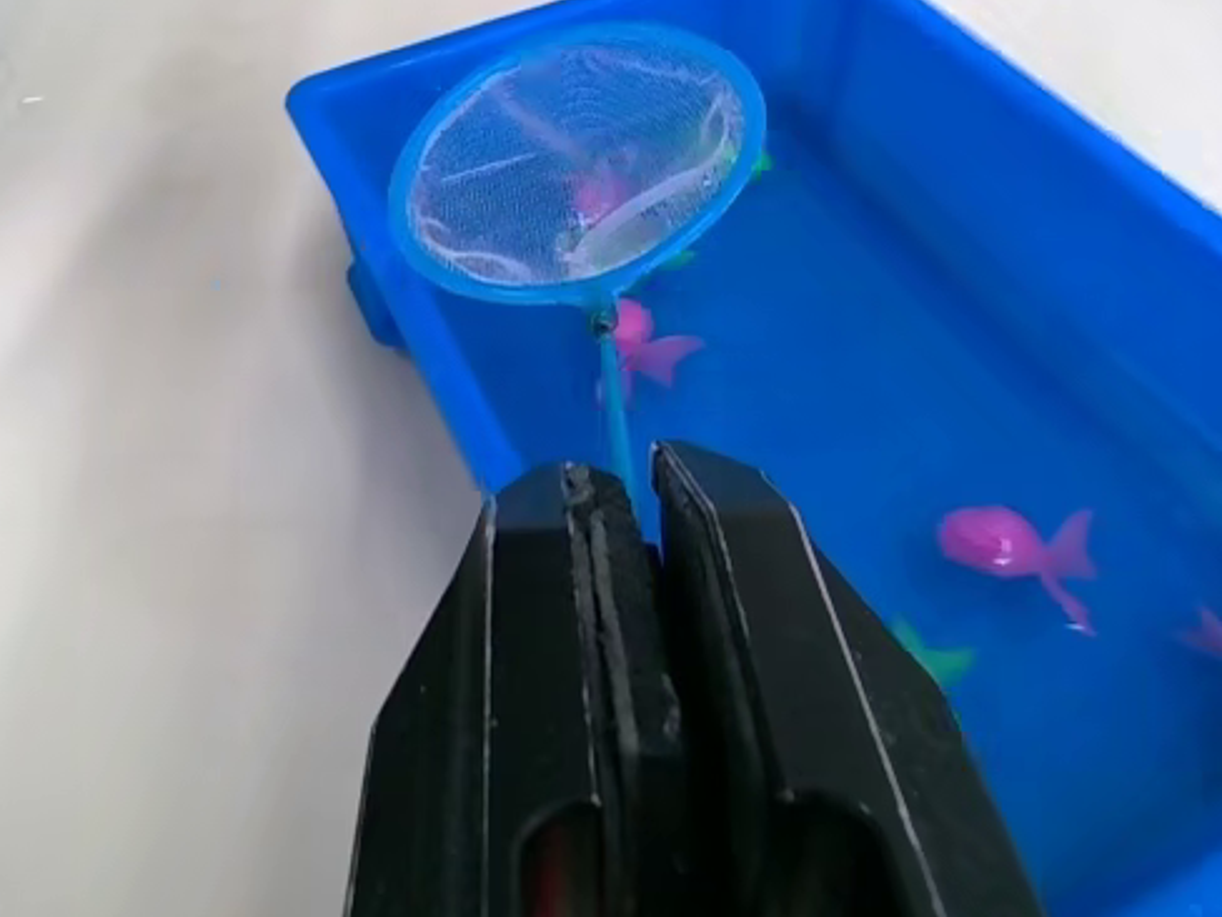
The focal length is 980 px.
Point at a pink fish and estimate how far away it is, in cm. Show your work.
Pixel: (980, 537)
Edge pixels: (971, 567), (1096, 571)
Size in pixels = sqrt((1096 - 971)^2 + (571 - 567)^2) = 125 px
Physical size: about 3.1 cm
Distance = focal length * physical size / size in pixels = 980 * 3.1 / 125 = 24.3 cm
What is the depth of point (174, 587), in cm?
27.5
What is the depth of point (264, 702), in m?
0.25
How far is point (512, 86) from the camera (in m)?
0.20
